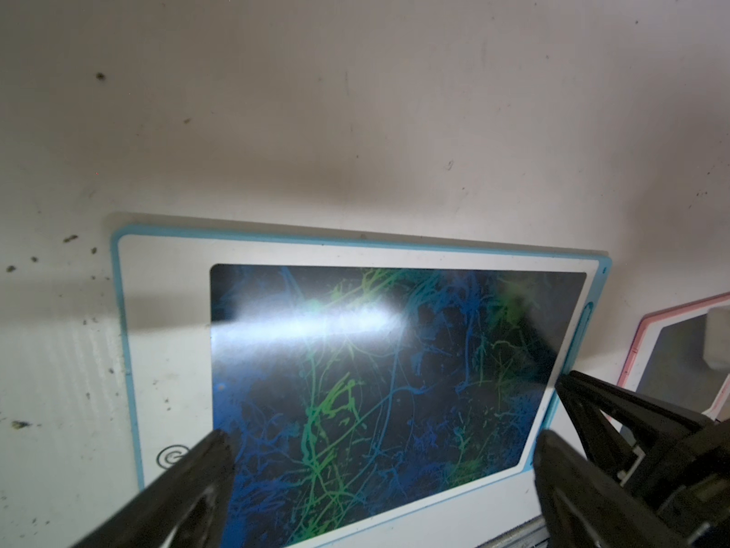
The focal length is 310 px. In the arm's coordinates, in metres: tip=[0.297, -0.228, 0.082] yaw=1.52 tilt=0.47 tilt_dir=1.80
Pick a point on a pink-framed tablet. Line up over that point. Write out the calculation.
Pink-framed tablet: pixel (666, 371)
Where the gripper would land: (324, 338)
Offset right in the image: about 0.377 m
Offset up in the image: about -0.133 m
Image right, in the arm's axes = (cos(yaw), sin(yaw)) = (cos(1.52), sin(1.52)) = (0.051, 0.999)
Image up, in the arm's axes = (-sin(yaw), cos(yaw)) = (-0.999, 0.051)
Move = offset right * image right + offset up * image up = 0.377 * (0.051, 0.999) + (-0.133) * (-0.999, 0.051) = (0.152, 0.370) m
Goal = tip + move = (0.297, -0.228) + (0.152, 0.370) = (0.449, 0.142) m
Distance to move = sqrt(0.152^2 + 0.370^2) = 0.400 m
Already lined up (within 0.02 m)? 0.400 >= 0.02, so no
